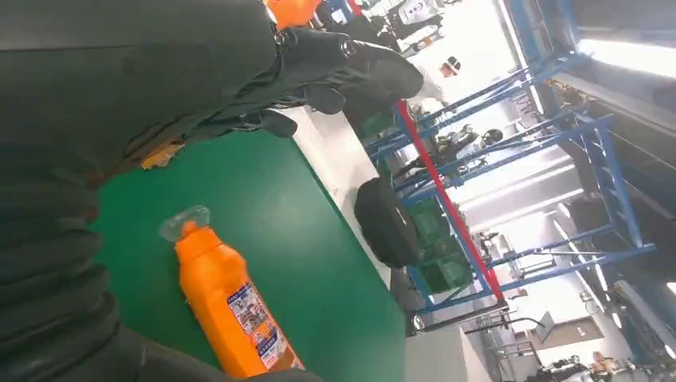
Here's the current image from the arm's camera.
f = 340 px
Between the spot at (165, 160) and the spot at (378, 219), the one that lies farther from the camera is the spot at (378, 219).
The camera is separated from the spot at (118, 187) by three hundred seventy-five millimetres.
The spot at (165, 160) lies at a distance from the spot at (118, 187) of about eighty-one millimetres.
